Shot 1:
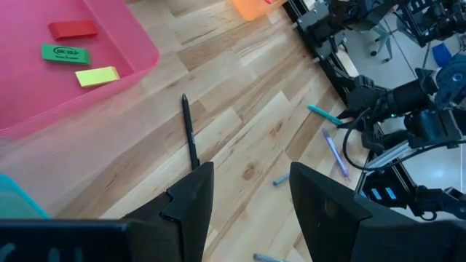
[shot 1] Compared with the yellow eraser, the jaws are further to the right in the image.
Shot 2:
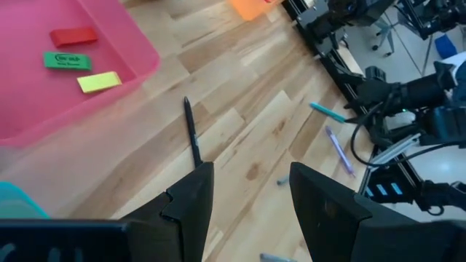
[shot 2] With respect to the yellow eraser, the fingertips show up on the right side of the frame.
